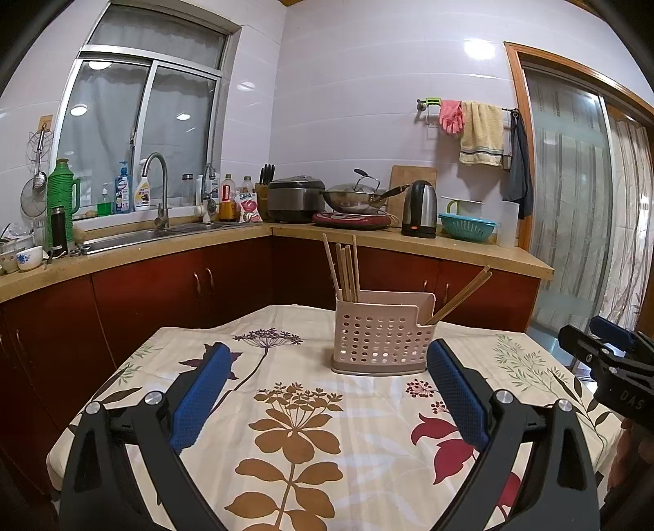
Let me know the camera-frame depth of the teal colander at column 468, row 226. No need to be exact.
0.93 meters
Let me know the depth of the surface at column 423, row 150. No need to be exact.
1.19 meters
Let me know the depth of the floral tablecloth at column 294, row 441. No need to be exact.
0.28 meters
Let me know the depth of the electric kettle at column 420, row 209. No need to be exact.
0.91 meters
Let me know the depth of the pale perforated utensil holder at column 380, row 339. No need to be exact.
0.42 meters
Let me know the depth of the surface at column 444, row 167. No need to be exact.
1.16 meters
